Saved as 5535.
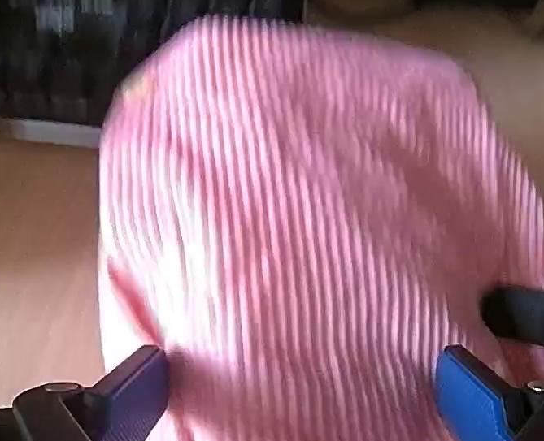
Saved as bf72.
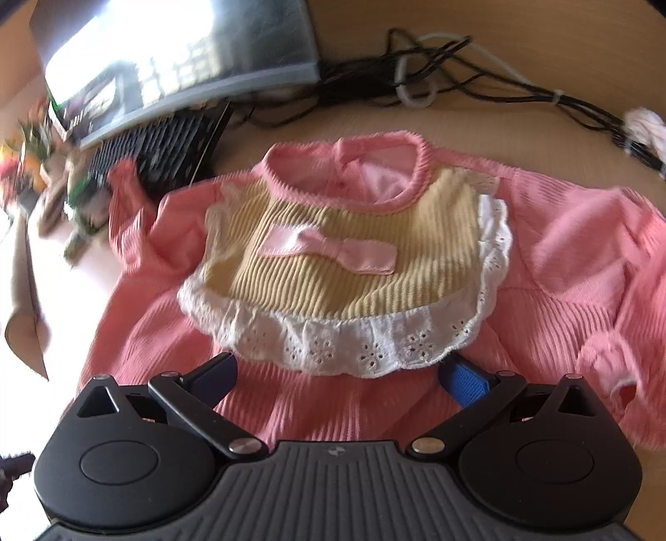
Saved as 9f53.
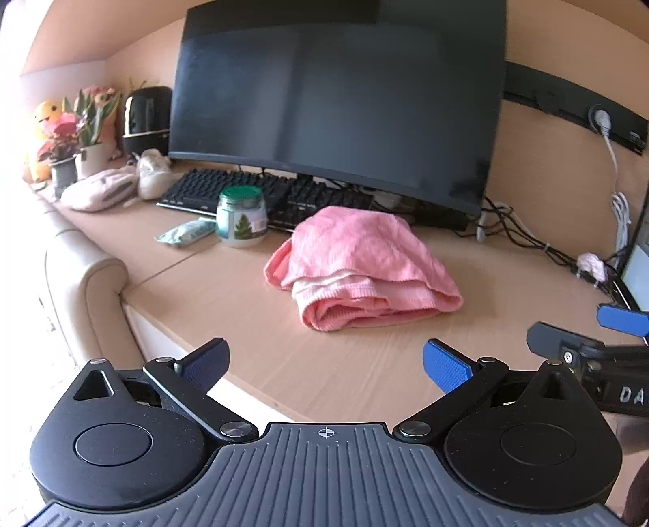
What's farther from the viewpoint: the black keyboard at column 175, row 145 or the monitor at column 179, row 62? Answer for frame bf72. black keyboard
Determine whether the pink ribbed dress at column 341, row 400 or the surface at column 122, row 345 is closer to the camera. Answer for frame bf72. pink ribbed dress at column 341, row 400
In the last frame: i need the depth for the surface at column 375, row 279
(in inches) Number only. 13.1
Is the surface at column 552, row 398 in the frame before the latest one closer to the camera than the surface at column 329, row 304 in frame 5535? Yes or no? yes
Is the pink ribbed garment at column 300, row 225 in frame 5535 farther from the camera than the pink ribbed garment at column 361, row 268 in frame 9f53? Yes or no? no
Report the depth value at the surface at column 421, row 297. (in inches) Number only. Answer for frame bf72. 5.5
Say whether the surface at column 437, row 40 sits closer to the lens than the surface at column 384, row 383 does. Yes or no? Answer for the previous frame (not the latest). no
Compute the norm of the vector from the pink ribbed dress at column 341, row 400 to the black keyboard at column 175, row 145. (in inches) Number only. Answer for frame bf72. 14.3
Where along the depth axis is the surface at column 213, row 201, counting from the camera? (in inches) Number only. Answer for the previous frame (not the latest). 8.6
